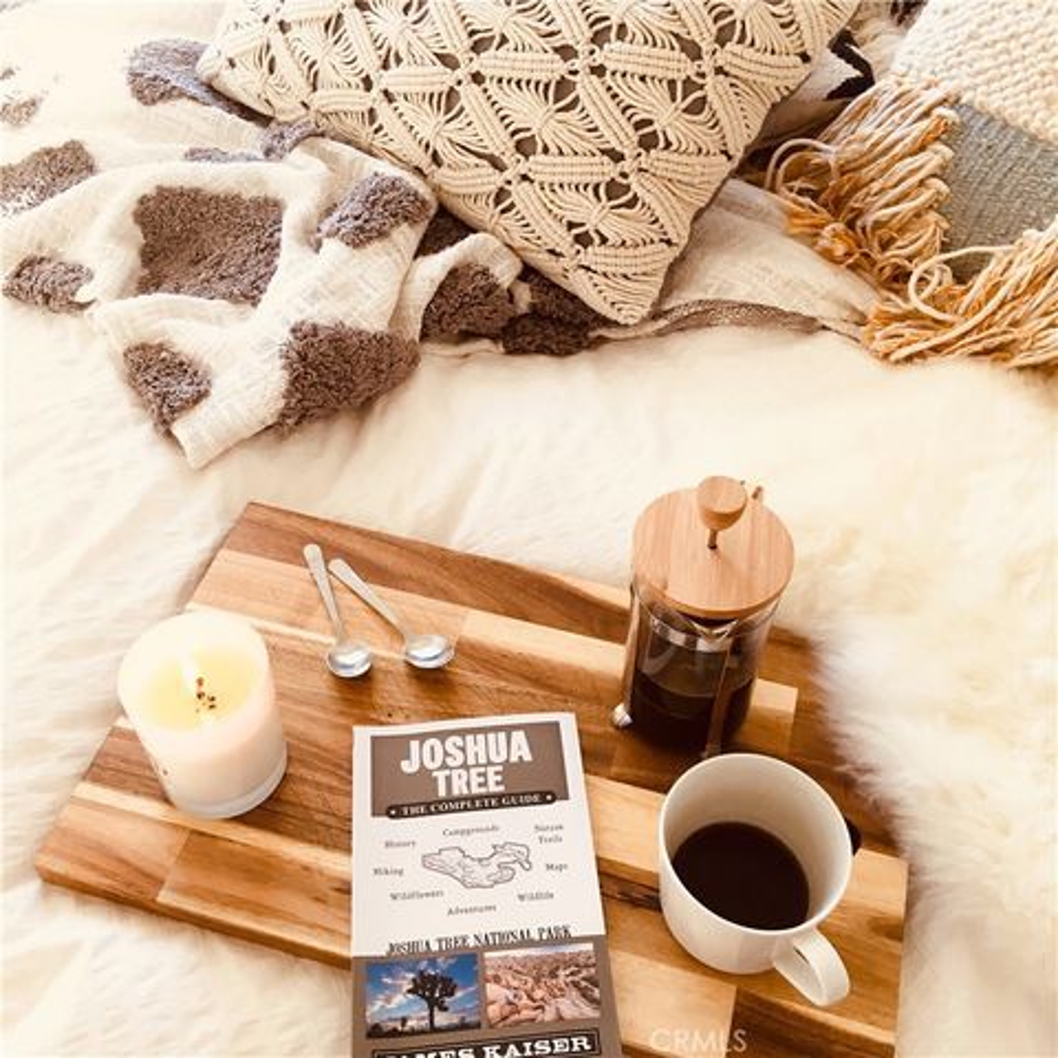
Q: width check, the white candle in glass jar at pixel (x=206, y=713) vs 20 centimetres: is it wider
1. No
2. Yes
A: 1
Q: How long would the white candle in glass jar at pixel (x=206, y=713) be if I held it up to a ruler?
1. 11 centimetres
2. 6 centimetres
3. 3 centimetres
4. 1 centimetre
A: 1
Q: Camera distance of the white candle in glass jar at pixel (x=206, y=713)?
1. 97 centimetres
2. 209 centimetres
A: 1
